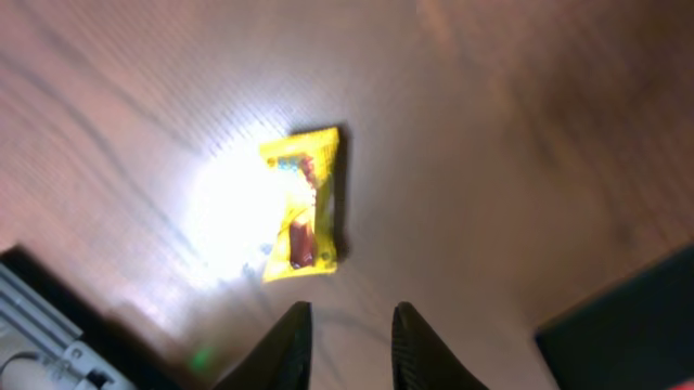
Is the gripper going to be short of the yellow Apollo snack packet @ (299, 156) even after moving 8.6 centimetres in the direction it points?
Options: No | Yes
Yes
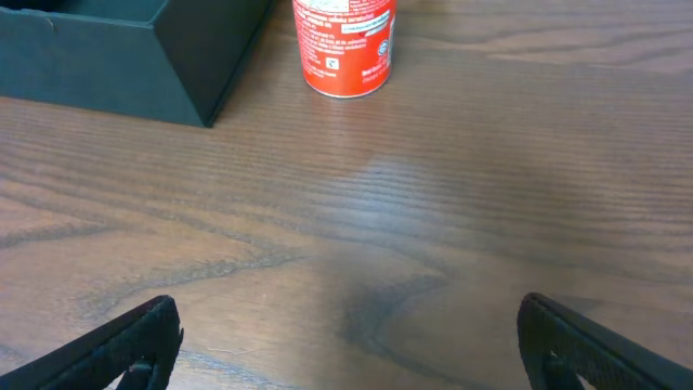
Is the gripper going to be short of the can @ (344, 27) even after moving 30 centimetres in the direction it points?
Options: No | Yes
No
